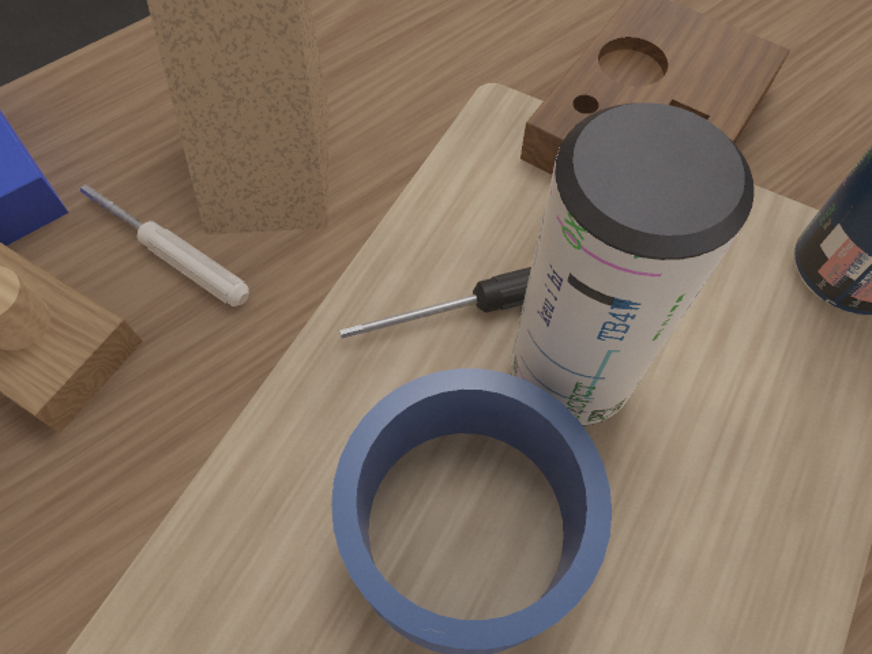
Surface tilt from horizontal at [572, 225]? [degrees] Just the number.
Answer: 88
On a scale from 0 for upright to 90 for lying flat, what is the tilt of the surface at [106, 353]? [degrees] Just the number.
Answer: 0
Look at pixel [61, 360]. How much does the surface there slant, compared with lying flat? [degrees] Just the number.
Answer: 0
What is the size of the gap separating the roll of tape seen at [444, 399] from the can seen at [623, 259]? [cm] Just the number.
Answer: 0.9
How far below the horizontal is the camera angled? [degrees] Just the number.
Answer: 62
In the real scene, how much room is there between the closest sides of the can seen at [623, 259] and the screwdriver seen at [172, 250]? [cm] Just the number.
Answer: 12.1
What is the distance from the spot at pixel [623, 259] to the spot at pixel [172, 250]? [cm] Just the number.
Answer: 22.0
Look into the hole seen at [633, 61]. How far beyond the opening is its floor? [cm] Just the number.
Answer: 0.8
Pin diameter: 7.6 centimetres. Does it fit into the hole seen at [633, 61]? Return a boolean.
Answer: False
